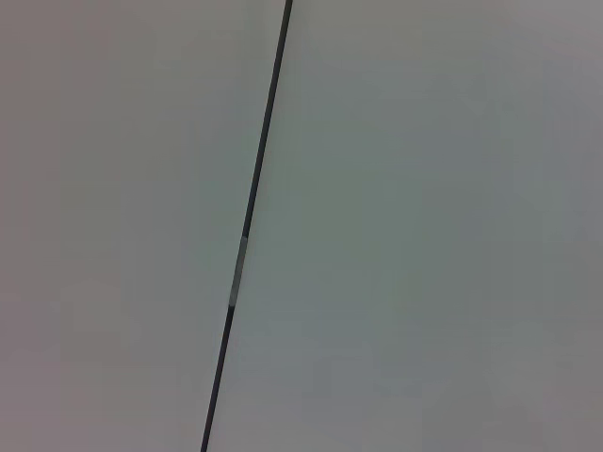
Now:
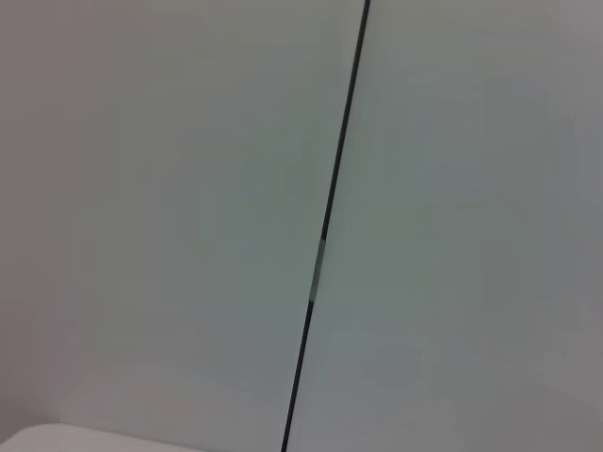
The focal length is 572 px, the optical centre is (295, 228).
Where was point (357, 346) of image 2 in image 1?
[282, 355]
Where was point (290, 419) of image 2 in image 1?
[208, 438]
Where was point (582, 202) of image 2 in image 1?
[523, 197]
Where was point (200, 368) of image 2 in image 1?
[103, 384]
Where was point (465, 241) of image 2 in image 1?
[400, 239]
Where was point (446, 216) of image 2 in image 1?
[379, 211]
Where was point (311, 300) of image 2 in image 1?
[231, 305]
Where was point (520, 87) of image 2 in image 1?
[459, 70]
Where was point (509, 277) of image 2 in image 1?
[446, 278]
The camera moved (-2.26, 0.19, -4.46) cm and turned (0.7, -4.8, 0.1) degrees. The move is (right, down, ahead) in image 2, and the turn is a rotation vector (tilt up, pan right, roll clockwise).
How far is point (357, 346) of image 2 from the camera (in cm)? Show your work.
Match in image 1: (282, 355)
Lens distortion: small
With the camera's turn undone = (282, 355) rotated by (-0.7, 4.8, -0.1) degrees = (330, 363)
Shift in x = 330 - 357 = -27 px
Pixels from centre = 330 - 295 = 35 px
Depth = (focal length * move right - pixels from centre * move ahead) / shift = (572 * (-2.26) - 35 * (-4.46)) / (-27) = (-1292.72 - (-156.1)) / (-27) = -1136.62 / (-27) = 42.1 cm
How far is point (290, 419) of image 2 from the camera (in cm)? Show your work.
Match in image 1: (208, 438)
Lens distortion: small
With the camera's turn undone = (208, 438) rotated by (-0.7, 4.8, -0.1) degrees = (257, 444)
Shift in x = 257 - 290 = -33 px
Pixels from centre = 257 - 295 = -38 px
Depth = (focal length * move right - pixels from centre * move ahead) / shift = (572 * (-2.26) - (-38) * (-4.46)) / (-33) = (-1292.72 - 169.48) / (-33) = -1462.2 / (-33) = 44.3 cm
